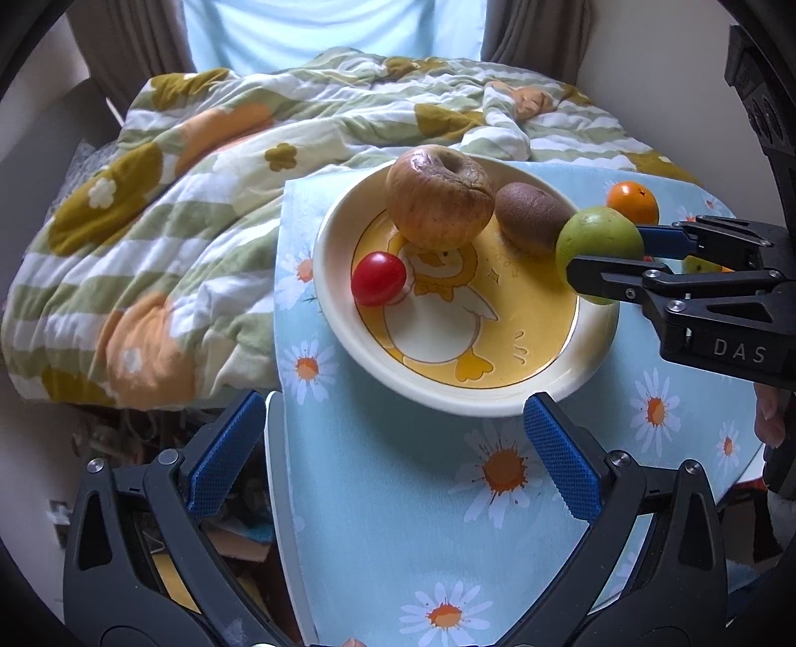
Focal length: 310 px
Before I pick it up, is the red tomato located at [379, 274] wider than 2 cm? Yes.
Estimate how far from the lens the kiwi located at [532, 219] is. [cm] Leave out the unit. 18.9
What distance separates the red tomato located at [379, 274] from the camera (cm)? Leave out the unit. 17.5
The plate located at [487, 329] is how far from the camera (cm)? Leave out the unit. 18.4
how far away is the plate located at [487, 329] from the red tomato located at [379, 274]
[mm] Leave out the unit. 74
